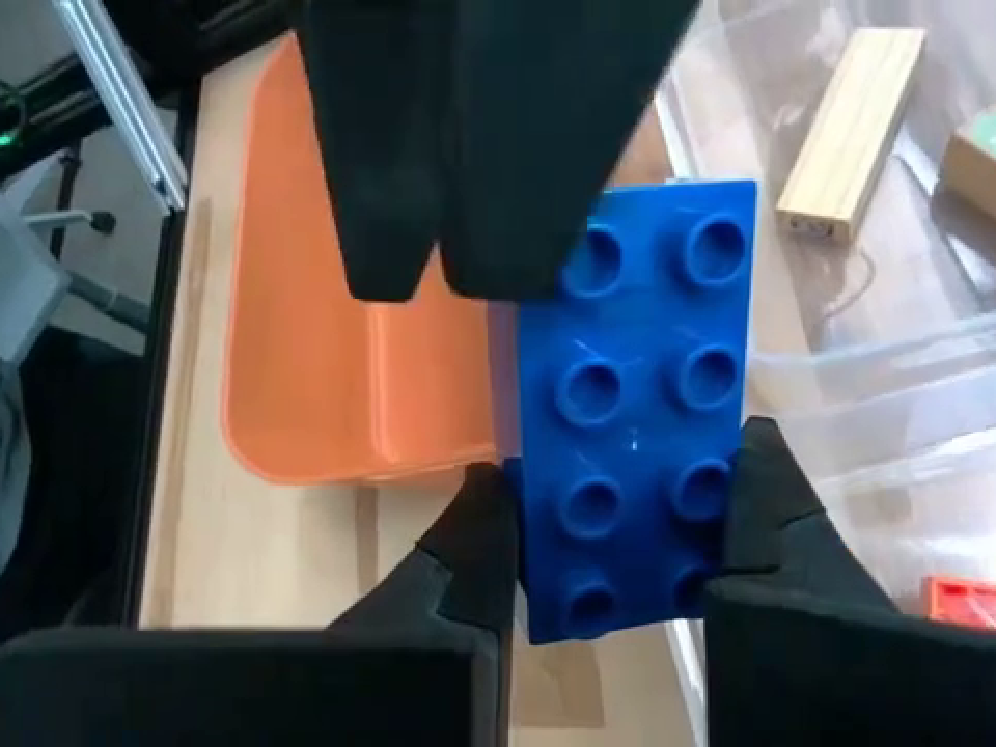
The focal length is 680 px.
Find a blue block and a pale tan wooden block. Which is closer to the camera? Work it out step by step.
Blue block: at (627, 349), depth ≈ 8.6 cm
Pale tan wooden block: at (835, 173), depth ≈ 22.6 cm
Depths: 8.6 < 22.6
Closer: blue block
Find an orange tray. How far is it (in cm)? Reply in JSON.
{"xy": [355, 376], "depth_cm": 29.6}
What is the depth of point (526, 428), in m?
0.088
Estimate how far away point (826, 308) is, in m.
0.232
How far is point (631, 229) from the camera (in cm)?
8.4
